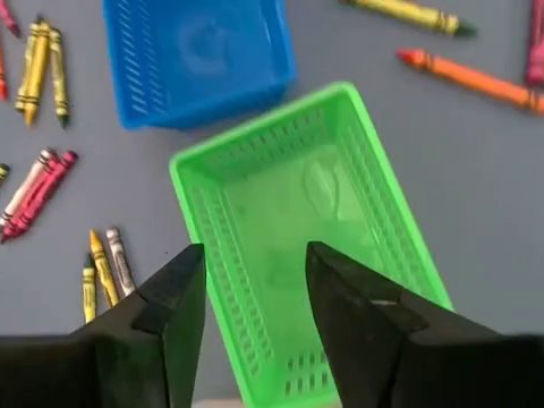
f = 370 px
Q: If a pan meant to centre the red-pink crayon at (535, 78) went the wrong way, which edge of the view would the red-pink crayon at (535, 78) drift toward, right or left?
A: right
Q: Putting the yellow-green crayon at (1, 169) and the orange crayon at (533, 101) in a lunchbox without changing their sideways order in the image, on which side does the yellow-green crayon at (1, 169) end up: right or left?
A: left
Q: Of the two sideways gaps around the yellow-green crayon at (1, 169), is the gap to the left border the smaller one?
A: yes
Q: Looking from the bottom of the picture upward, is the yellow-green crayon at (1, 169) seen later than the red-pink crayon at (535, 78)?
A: no
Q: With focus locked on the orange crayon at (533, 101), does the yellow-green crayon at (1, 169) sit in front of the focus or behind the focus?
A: behind the focus
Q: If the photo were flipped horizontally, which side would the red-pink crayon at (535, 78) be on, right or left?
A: left
